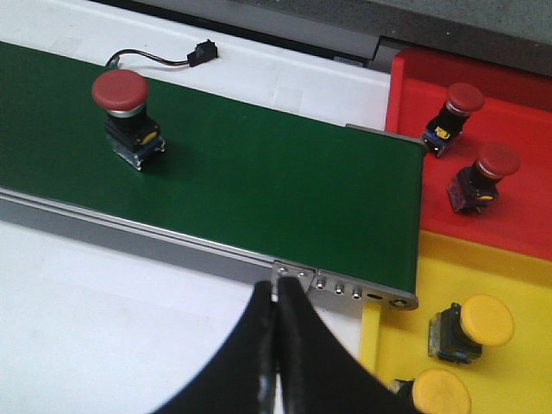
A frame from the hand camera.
Which is more near to the fingers, the yellow tray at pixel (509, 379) or the yellow button at pixel (486, 318)?
Answer: I'd say the yellow button.
